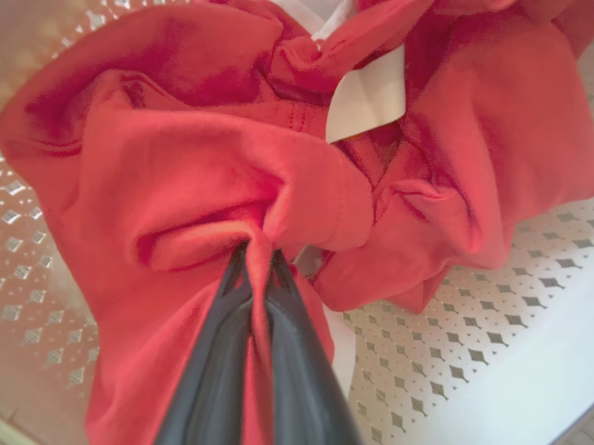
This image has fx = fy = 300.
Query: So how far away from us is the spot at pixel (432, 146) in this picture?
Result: 12.5 centimetres
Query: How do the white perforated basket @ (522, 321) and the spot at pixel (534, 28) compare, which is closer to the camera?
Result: the spot at pixel (534, 28)
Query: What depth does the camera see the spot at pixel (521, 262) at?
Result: 17.0 centimetres
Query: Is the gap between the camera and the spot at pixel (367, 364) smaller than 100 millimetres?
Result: no
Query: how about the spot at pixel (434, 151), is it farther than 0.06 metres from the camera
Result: yes
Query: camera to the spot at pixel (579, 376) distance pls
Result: 12.3 centimetres
